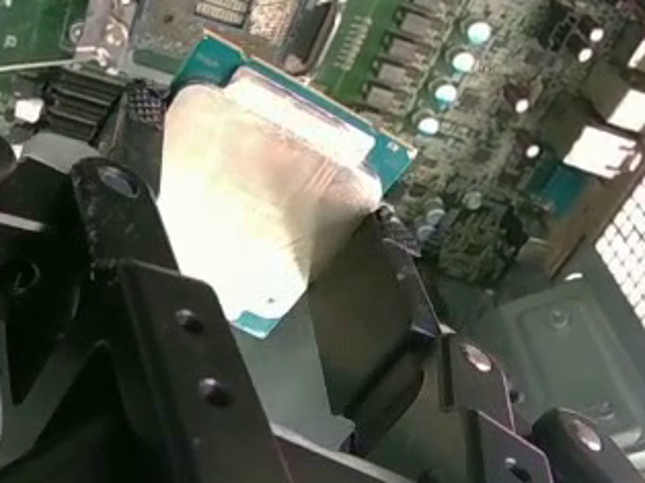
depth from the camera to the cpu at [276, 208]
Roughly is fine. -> 15 cm
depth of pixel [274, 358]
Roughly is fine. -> 30 cm
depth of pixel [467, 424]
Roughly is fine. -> 10 cm
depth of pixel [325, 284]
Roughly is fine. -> 16 cm
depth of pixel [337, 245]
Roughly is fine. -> 16 cm
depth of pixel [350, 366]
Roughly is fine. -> 14 cm
